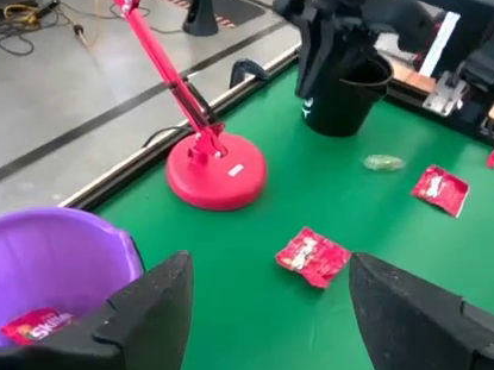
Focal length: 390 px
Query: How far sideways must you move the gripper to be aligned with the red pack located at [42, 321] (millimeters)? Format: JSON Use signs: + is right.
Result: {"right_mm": -190}
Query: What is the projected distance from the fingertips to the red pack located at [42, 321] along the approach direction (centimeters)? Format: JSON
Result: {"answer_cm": 19.5}
